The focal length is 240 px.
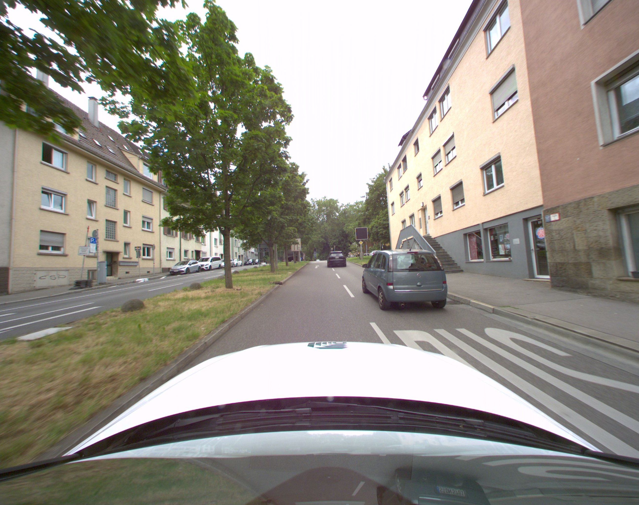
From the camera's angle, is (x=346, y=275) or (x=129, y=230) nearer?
(x=346, y=275)

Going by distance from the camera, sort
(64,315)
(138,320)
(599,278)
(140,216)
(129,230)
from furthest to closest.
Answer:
1. (140,216)
2. (129,230)
3. (64,315)
4. (599,278)
5. (138,320)

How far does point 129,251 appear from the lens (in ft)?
75.7

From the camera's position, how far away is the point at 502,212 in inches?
384

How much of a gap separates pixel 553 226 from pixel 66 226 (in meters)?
27.2

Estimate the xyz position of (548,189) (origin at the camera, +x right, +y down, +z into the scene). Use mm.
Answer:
(6407, -1721, 6836)

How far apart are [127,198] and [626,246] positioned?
31679 mm

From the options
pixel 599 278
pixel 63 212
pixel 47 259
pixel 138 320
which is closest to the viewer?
pixel 138 320

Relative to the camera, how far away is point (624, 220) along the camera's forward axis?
5.34 metres

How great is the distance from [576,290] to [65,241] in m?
27.7

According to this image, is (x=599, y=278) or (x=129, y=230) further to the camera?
(x=129, y=230)

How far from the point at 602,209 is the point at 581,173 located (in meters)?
1.06

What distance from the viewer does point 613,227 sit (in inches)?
213

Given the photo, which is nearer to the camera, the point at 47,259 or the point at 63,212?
the point at 47,259

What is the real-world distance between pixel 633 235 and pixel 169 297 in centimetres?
1243

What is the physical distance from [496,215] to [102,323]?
13.5 meters

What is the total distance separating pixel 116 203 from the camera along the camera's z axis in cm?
2190

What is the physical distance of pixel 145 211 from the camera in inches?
1002

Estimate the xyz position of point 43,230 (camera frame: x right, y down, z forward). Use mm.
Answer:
(-18698, -1346, 15944)

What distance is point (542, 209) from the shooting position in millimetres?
6938

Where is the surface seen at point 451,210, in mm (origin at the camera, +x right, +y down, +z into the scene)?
(7431, -2321, 13906)

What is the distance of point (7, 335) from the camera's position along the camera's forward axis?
5.10 m

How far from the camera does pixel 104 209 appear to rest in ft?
67.6
